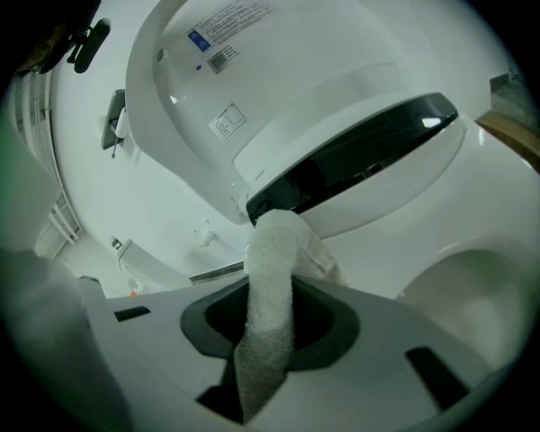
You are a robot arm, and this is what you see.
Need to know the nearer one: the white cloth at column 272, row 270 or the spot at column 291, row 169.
white cloth at column 272, row 270
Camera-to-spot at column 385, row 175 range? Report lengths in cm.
8.3
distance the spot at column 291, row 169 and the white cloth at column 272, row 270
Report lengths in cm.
9.6
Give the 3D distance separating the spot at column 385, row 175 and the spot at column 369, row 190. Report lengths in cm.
1.9
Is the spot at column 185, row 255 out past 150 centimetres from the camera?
no
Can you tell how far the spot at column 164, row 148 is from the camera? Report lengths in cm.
13.9
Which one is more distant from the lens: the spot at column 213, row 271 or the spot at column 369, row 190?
spot at column 213, row 271
